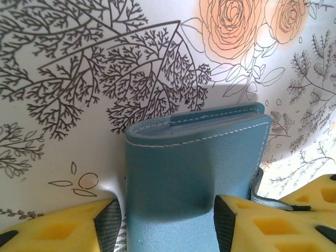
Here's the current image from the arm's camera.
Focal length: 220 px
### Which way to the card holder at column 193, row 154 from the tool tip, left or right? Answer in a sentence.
In this image, the card holder at column 193, row 154 sits on the gripper's right.

